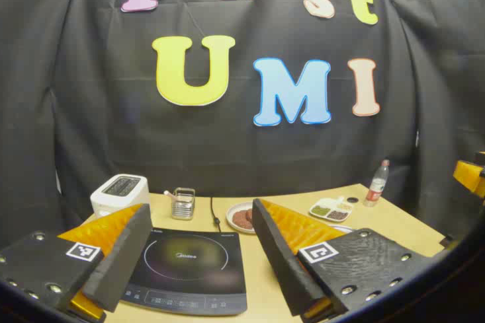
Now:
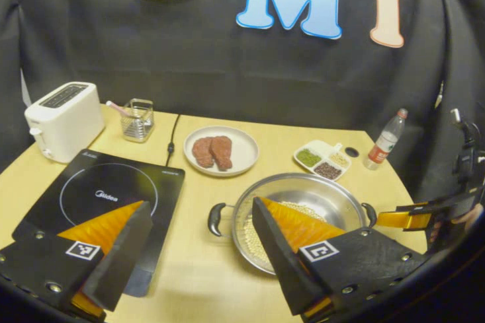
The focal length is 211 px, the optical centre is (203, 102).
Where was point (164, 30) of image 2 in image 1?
[197, 130]
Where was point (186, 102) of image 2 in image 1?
[215, 187]
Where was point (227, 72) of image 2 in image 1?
[248, 160]
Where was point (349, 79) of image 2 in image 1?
[340, 148]
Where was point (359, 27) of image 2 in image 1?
[344, 106]
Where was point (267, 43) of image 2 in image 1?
[277, 135]
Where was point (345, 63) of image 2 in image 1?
[336, 137]
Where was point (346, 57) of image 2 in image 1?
[336, 133]
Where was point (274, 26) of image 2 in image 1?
[282, 122]
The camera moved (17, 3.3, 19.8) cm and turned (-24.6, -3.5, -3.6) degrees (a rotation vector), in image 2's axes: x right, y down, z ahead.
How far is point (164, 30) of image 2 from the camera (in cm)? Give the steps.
Same point in image 1: (197, 130)
Lens distortion: too large to triangulate
Depth ≈ 68.5 cm
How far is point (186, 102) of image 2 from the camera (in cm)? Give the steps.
Same point in image 1: (215, 187)
Lens distortion: too large to triangulate
Depth ≈ 80.7 cm
